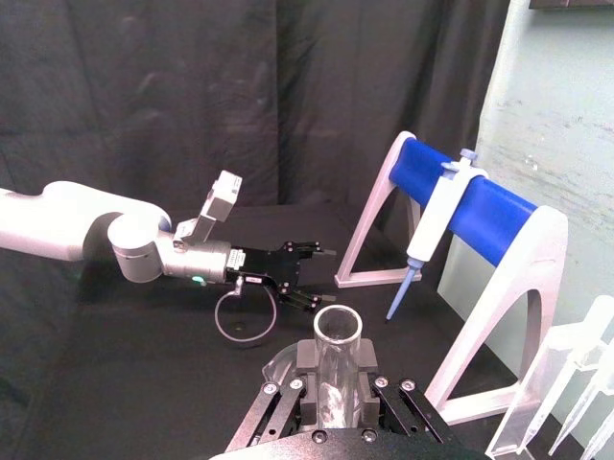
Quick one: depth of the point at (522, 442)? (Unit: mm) The camera is 402 mm from the point at (522, 442).
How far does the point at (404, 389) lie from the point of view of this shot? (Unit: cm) Depth: 13.7 cm.
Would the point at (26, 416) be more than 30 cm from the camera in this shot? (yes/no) yes
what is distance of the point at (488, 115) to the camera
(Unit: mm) Estimated at 899 mm.
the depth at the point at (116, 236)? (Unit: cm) 46.5 cm, roughly.
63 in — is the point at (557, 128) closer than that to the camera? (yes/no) yes
